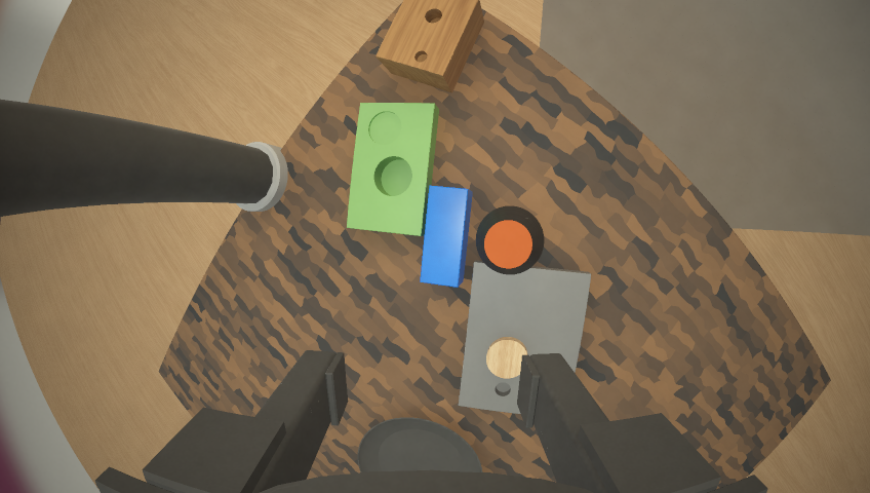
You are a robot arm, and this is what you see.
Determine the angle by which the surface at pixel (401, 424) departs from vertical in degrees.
62°.
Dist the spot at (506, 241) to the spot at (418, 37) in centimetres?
24.8 centimetres.
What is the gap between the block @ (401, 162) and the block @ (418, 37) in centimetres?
2.3 centimetres.
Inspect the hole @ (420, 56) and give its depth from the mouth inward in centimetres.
0.9 centimetres.
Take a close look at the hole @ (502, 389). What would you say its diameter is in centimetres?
1.7 centimetres.
